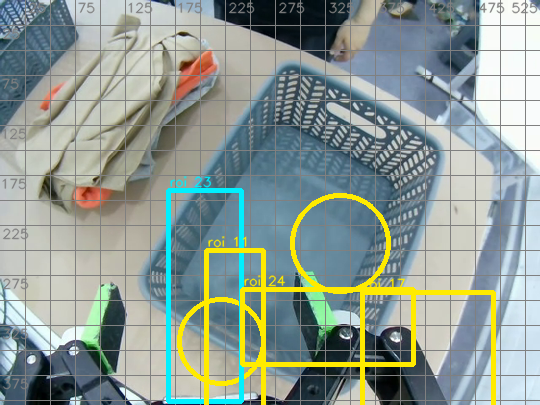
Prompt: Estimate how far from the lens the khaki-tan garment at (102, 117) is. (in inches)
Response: 13.1

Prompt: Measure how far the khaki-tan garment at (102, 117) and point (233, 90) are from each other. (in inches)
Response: 8.3

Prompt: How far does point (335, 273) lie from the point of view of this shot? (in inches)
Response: 15.5

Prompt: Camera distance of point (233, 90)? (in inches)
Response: 18.1

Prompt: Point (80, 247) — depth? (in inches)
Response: 14.9

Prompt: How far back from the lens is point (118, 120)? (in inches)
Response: 12.9

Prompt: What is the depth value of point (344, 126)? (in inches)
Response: 15.3

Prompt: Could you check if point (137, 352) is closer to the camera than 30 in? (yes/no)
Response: Yes.

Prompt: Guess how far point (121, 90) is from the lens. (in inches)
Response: 13.3

